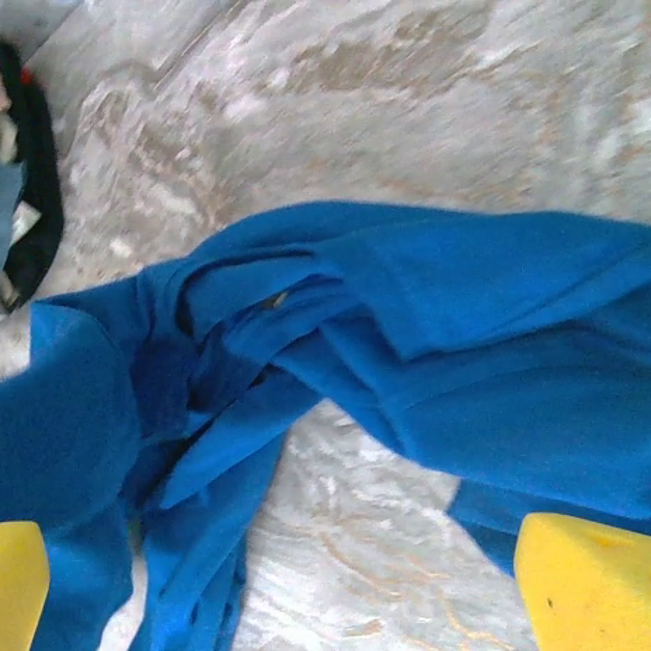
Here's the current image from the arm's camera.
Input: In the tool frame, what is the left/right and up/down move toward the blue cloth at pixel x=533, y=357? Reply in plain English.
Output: In the tool frame, pointing the fingers straight at the blue cloth at pixel x=533, y=357 calls for a shift of 94 mm right and 20 mm down.
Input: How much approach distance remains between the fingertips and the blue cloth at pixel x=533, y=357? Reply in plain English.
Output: The blue cloth at pixel x=533, y=357 lies ahead of the gripper tips, along the gripper axis, by 109 mm.
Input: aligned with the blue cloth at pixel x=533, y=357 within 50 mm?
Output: no
